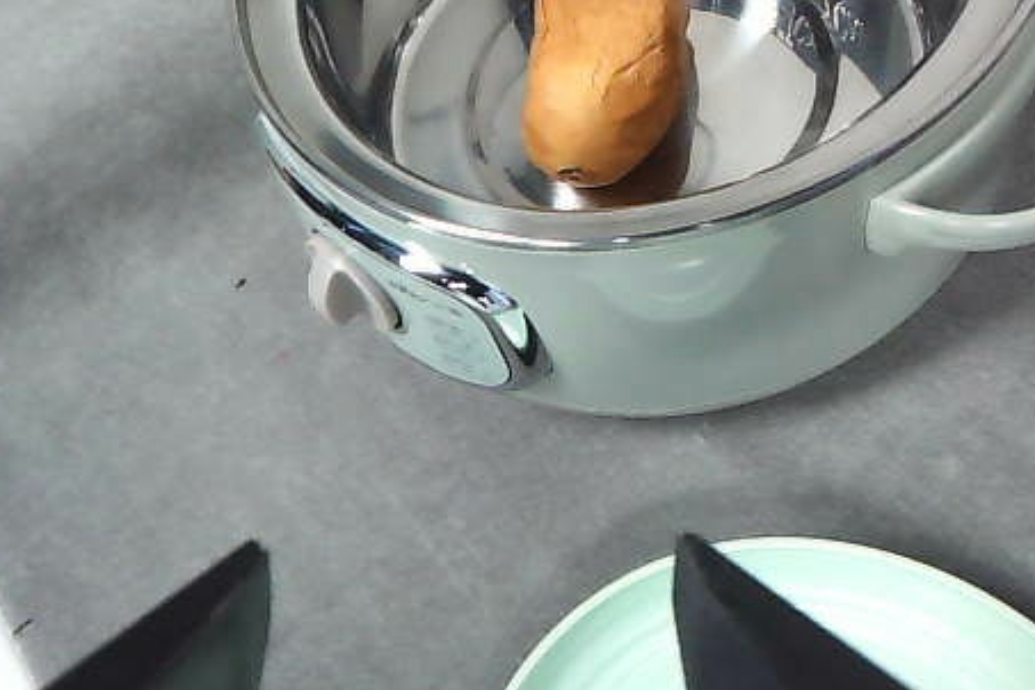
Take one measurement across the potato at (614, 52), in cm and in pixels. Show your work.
Physical span ≈ 5.2 cm
Edge pixels: (532, 43), (691, 62)
Span in pixels = √((691 - 532)² + (62 - 43)²) = 160 px
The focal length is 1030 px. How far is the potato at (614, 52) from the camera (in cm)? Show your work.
Depth = focal length · physical span / span in pixels = 1030 · 5.2 / 160 = 33.5 cm
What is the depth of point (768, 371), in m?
0.314
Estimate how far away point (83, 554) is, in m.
0.405
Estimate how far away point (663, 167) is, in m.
0.369
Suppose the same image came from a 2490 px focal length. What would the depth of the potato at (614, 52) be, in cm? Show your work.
Depth = focal length · physical span / span in pixels = 2490 · 5.2 / 160 = 80.9 cm
